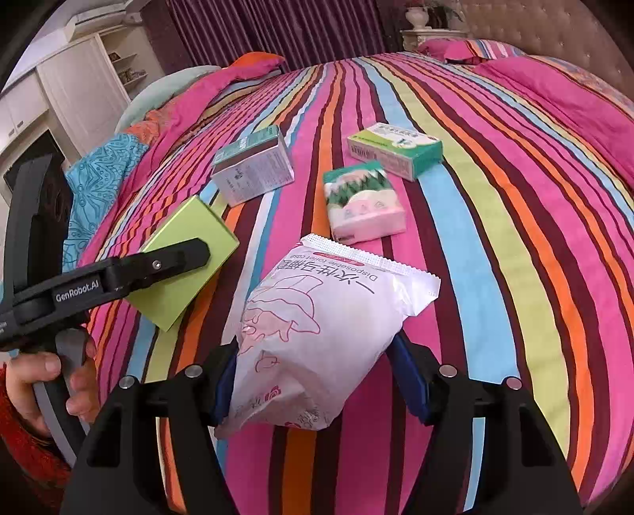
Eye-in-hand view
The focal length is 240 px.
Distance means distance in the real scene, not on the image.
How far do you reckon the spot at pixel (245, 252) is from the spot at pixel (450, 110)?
355 millimetres
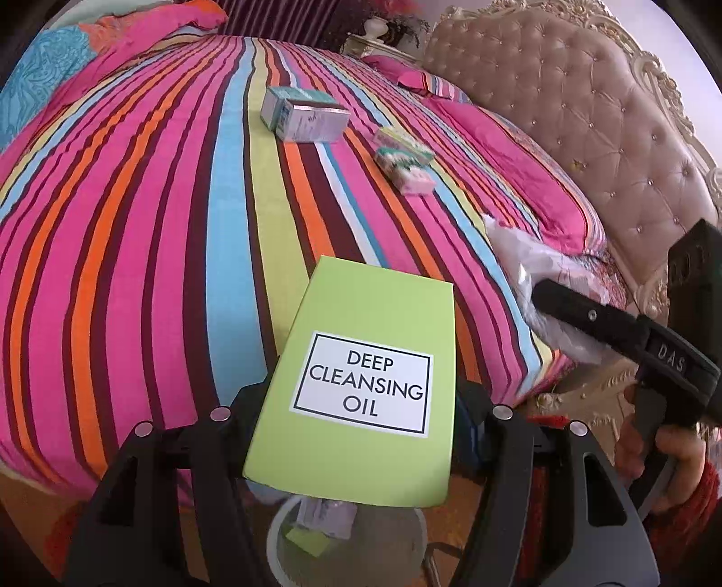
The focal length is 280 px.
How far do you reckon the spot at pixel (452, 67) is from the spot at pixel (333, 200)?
1462 millimetres
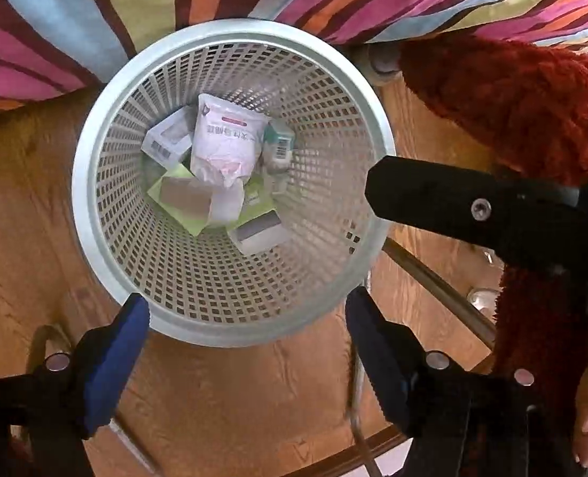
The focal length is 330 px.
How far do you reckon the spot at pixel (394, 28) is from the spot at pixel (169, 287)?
297 millimetres
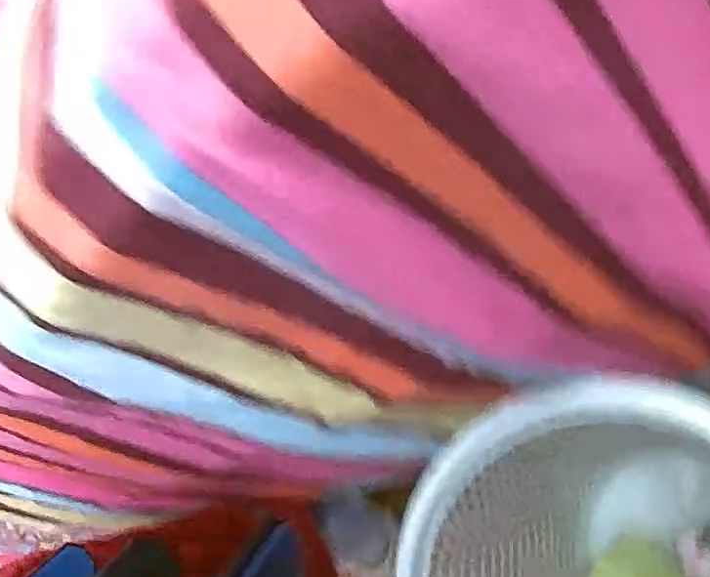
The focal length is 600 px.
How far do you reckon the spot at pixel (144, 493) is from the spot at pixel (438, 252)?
314 millimetres
